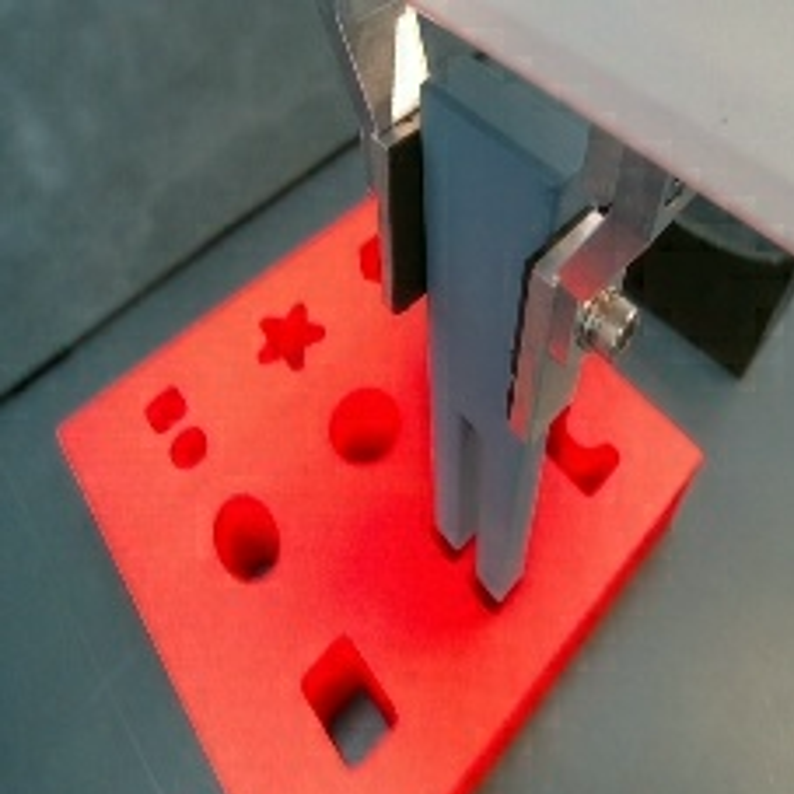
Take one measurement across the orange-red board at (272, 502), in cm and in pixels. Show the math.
Real size ≈ 24.0 cm
Edge pixels: (116, 385), (533, 698)
Size in the image = √((533 - 116)² + (698 - 385)²) = 521 px
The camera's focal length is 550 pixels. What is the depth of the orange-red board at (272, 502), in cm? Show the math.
Distance from the camera = focal length × real size / size in the image = 550 × 24.0 / 521 = 25.3 cm
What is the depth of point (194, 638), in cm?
22.6
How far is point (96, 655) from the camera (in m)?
0.28
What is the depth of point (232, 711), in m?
0.21
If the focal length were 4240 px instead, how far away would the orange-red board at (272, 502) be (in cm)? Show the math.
Distance from the camera = focal length × real size / size in the image = 4240 × 24.0 / 521 = 195.3 cm
